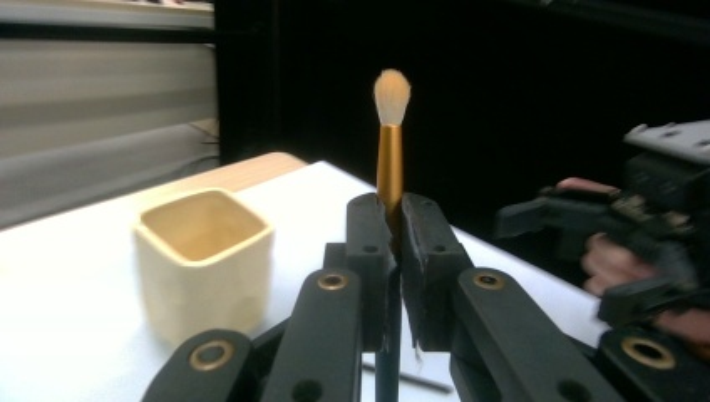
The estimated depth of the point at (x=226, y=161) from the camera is 143 centimetres.
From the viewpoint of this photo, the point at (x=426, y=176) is 107 centimetres away.
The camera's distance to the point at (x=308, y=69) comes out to 123 centimetres.
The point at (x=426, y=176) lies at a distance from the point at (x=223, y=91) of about 77 centimetres.
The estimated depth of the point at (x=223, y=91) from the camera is 127 centimetres.
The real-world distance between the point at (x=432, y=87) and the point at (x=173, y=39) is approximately 75 centimetres.
